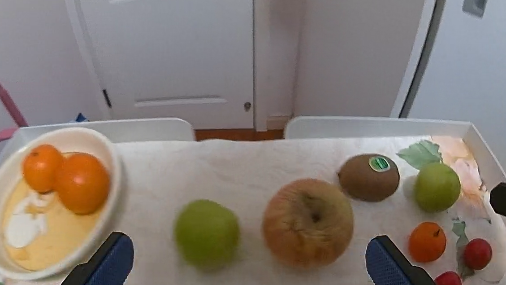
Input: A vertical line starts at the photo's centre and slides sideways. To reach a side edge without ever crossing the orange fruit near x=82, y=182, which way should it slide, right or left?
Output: right
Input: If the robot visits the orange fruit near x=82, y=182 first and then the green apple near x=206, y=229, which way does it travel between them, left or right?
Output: right
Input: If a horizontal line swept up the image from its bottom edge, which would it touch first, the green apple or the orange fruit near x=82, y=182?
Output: the green apple
